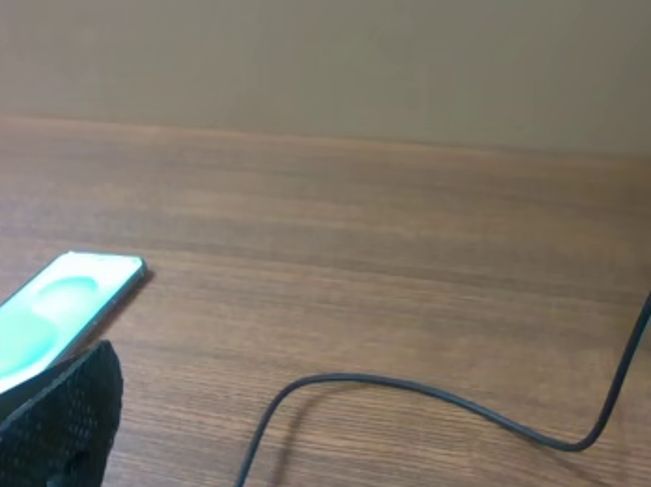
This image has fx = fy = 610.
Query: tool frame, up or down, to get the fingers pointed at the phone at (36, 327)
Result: Down
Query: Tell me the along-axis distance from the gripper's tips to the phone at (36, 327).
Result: 217 millimeters
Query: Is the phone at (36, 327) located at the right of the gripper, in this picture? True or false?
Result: False
